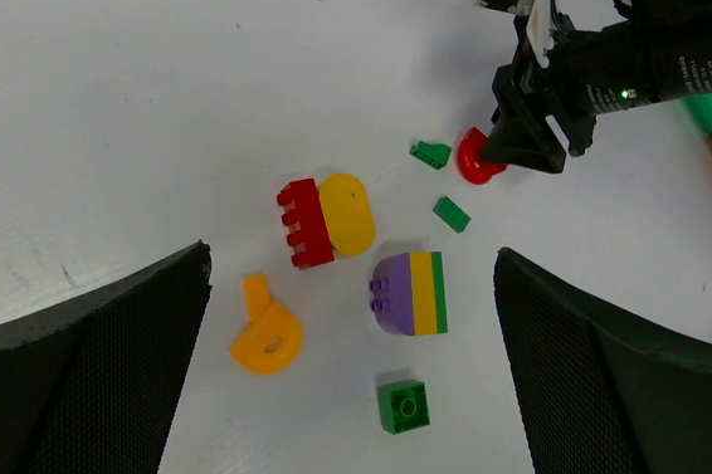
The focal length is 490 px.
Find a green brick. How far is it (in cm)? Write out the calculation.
Pixel: (403, 400)
Opposite edges: (399, 383), (407, 430)
Size in pixels = √((407 − 399)² + (430 − 383)²) = 48 px
True size ≈ 3.6 cm
Distance = focal length × true size / size in pixels = 490 × 3.6 / 48 = 36.8 cm
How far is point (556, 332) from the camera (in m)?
0.098
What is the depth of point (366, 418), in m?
0.375
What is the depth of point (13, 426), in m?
0.069
